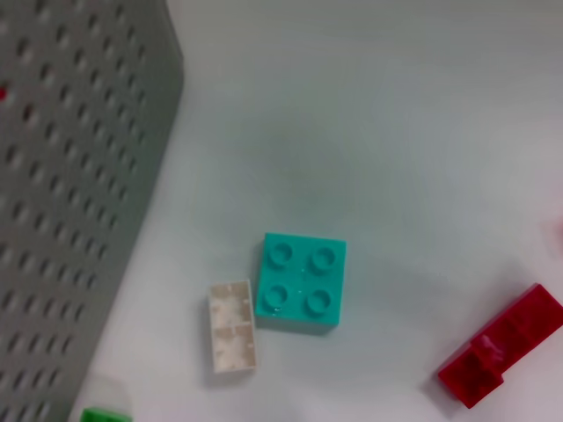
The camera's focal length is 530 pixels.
If the cream block seen at x=233, y=327 were slid straight toward the dark red block seen at x=506, y=343, would it move left or right across the image?
[1] left
[2] right
2
To push the teal block seen at x=301, y=280 away from the dark red block seen at x=506, y=343, should I put my hand on the right or left side of the teal block seen at x=301, y=280, as seen from the camera?
[1] right
[2] left
1
